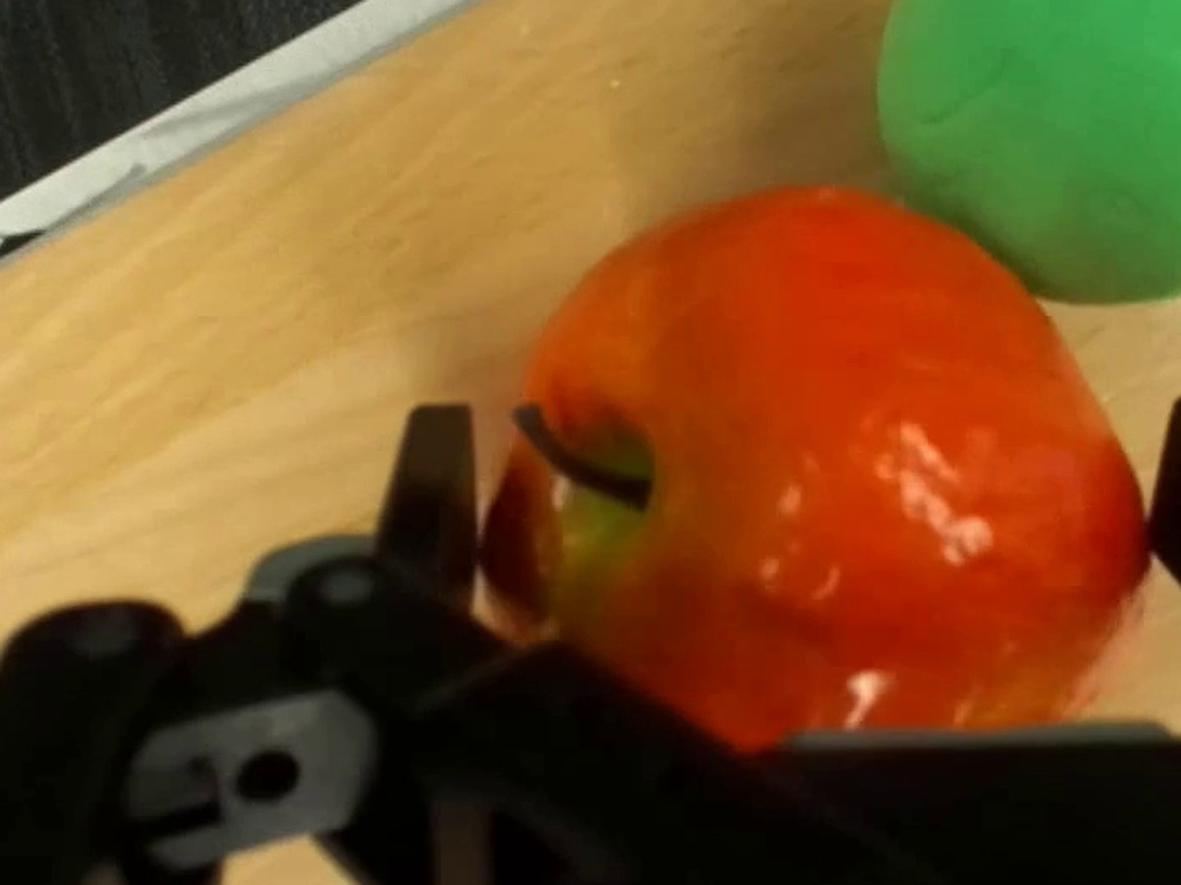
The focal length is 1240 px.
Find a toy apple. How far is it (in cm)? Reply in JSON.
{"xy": [806, 387], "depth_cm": 12.5}
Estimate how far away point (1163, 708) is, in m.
0.221
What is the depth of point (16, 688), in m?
0.096
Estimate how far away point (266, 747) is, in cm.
10.3
